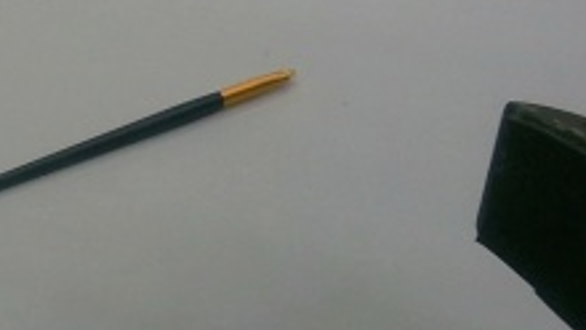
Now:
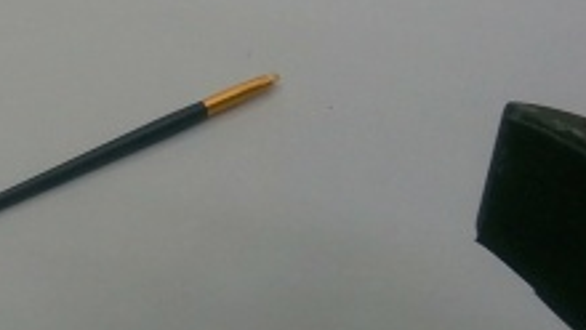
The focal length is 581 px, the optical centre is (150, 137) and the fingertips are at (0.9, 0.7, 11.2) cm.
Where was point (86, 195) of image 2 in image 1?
[101, 175]
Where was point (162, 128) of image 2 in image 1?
[178, 115]
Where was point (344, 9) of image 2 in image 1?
[362, 14]
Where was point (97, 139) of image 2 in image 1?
[113, 123]
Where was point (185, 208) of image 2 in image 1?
[197, 191]
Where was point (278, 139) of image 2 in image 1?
[291, 131]
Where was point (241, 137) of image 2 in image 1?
[254, 128]
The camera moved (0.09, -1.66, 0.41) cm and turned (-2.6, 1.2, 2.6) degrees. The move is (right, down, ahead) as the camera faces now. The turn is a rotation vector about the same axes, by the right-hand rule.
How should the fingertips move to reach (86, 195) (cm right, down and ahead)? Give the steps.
Match in image 1: (101, 175)
Lens distortion: small
Without the rotation = (101, 175) rotated by (2.6, -1.2, -2.6) degrees = (90, 151)
Parallax in y = 151 - 195 = -44 px
Pixels from centre = 151 - 137 = 14 px
Depth = (focal length * move down - pixels from centre * move ahead) / parallax = (581 * (-1.66) - 14 * 0.41) / (-44) = (-964.46 - 5.74) / (-44) = -970.2 / (-44) = 22.1 cm
Right of the camera = (x - centre x) * depth / focal length = (86 - 150) * 22.1 / 581 = -2.4 cm
Down from the camera = (y - centre y) * depth / focal length = (195 - 137) * 22.1 / 581 = 2.2 cm
Offset = (right, down, depth) - fingertips = (-2.4, 2.2, 22.1) - (0.9, 0.7, 11.2) = (-3.3, 1.5, 10.9) cm
Is that point where the fingertips would close? no
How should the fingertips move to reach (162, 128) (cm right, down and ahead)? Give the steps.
Match in image 1: (178, 115)
Lens distortion: small
Without the rotation = (178, 115) rotated by (2.6, -1.2, -2.6) degrees = (164, 88)
Parallax in y = 88 - 128 = -40 px
Pixels from centre = 88 - 137 = -49 px
Depth = (focal length * move down - pixels from centre * move ahead) / parallax = (581 * (-1.66) - (-49) * 0.41) / (-40) = (-964.46 - (-20.09)) / (-40) = -944.37 / (-40) = 23.6 cm
Right of the camera = (x - centre x) * depth / focal length = (162 - 150) * 23.6 / 581 = 0.5 cm
Down from the camera = (y - centre y) * depth / focal length = (128 - 137) * 23.6 / 581 = -0.4 cm
Offset = (right, down, depth) - fingertips = (0.5, -0.4, 23.6) - (0.9, 0.7, 11.2) = (-0.4, -1.1, 12.4) cm
Is that point where the fingertips would close? no
